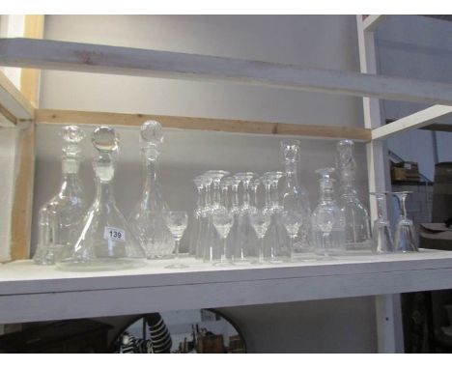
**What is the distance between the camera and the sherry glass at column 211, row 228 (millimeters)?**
858 mm from the camera.

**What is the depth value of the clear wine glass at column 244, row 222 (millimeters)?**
869 mm, roughly.

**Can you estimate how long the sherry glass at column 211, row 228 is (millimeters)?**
It's about 184 mm long.

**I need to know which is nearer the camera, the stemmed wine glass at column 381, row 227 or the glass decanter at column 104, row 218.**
The closer one is the glass decanter.

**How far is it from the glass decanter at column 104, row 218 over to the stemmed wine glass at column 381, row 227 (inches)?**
About 24.6 in.

